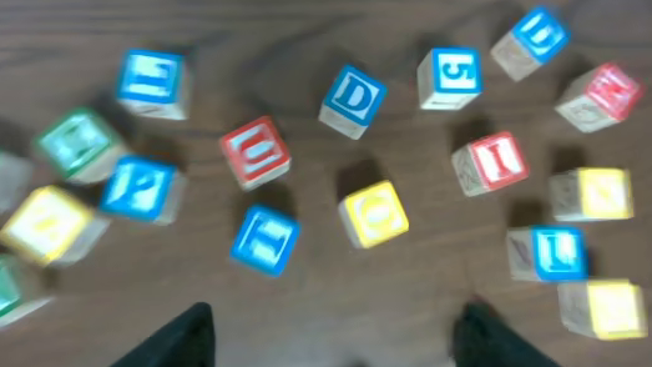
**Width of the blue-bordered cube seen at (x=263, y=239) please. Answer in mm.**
32 millimeters

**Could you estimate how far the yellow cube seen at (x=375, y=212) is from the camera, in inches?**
9.2 inches

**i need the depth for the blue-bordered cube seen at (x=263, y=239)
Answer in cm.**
22.1 centimeters

